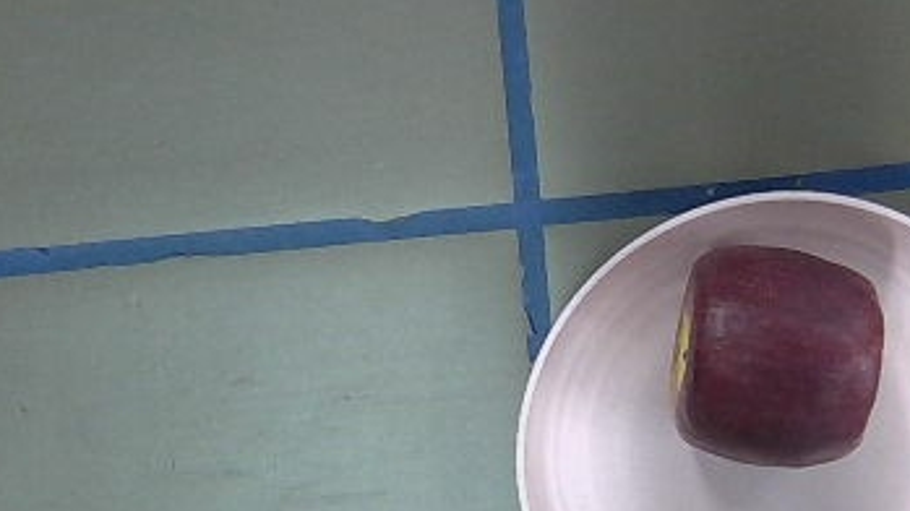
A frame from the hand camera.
Q1. The dark red apple sits toward which compass direction, west or east, if this photo was taken with the camera level and looking north?
A1. East.

Q2. Mirror this picture across its horizontal midline: is the dark red apple now left or right of centre?
A2. Right.

